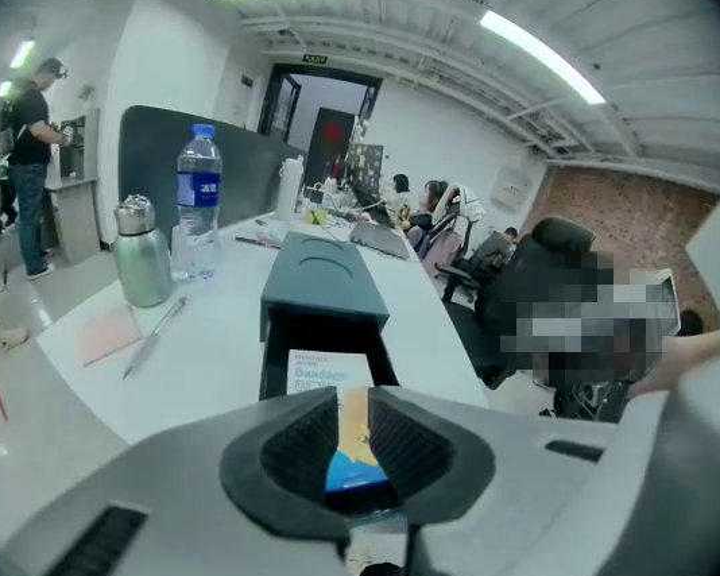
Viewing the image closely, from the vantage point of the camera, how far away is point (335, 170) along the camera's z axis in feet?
3.82

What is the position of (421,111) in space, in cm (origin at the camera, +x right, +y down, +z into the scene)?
(96.5, -276.2, 253.6)

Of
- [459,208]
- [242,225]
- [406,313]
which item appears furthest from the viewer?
[459,208]

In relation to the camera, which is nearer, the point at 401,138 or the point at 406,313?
the point at 406,313

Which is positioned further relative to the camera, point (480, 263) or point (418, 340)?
point (480, 263)

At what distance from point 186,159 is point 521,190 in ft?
14.27

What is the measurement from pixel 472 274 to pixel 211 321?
291.6cm

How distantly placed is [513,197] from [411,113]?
2214 millimetres

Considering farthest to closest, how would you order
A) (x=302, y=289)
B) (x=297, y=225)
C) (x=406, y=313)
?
(x=297, y=225), (x=406, y=313), (x=302, y=289)

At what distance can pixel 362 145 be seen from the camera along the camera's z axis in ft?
3.42

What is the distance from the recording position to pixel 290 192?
0.62 metres

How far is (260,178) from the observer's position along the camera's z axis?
521 mm

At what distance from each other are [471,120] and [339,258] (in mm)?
3847

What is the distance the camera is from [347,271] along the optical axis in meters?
0.31

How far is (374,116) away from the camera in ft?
8.74

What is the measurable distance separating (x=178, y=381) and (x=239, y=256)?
11.32 inches

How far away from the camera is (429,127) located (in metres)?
2.65

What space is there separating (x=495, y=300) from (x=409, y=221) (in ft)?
2.61

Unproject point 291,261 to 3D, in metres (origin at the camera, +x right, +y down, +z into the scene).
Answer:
(-0.099, -0.039, 0.285)

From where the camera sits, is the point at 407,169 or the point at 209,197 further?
the point at 407,169

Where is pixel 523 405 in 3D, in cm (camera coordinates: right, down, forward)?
(130.9, 92.7, 122.8)

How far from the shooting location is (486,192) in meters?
2.99

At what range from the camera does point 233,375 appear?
18.2cm
